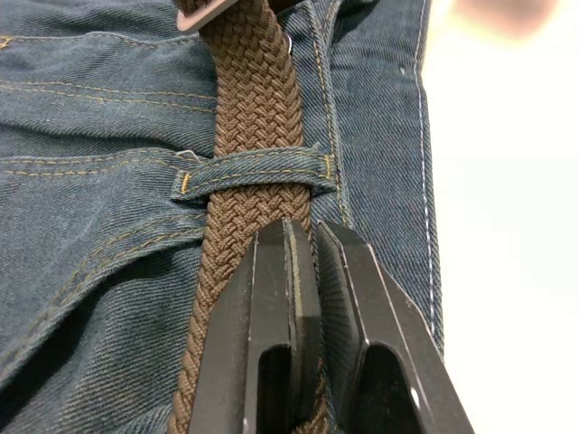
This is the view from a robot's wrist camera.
how far is the spot at pixel (418, 99) from the spot at pixel (174, 410) in real life
Give it in centimetres. Number only.
Answer: 12.5
distance camera the spot at pixel (523, 105)
Give it in centimetres. Number only.
Answer: 13.7
what is distance between the spot at pixel (89, 379) and the spot at pixel (27, 86)
Give it in centimetres. Number only.
Answer: 12.6
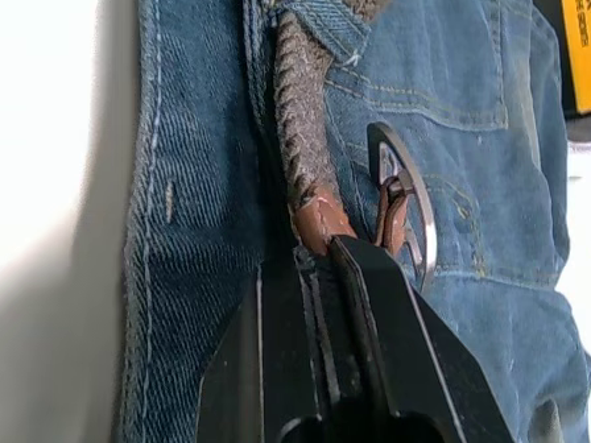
how far is the spot at pixel (501, 129) from the spot at pixel (195, 139) in real life
Give it in centimetres. Number only.
Answer: 27.2
distance camera the spot at pixel (195, 139)
Give it in centimetres. Number only.
Answer: 10.5
what is distance between the spot at pixel (133, 409) and the spot at pixel (494, 136)
Give it in centimetres. Number only.
Answer: 28.8
